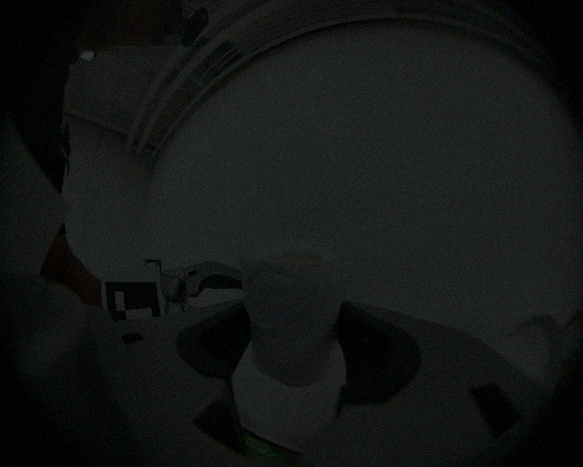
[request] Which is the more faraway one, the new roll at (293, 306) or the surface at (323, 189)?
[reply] The surface at (323, 189)
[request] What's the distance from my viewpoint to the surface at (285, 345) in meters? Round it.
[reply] 0.08 meters
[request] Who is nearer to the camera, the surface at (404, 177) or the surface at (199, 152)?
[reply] The surface at (404, 177)
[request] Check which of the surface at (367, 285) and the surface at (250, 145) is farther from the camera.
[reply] The surface at (250, 145)
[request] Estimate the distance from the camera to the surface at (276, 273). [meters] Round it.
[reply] 0.07 meters
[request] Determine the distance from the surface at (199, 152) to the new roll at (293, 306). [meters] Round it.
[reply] 0.92 meters
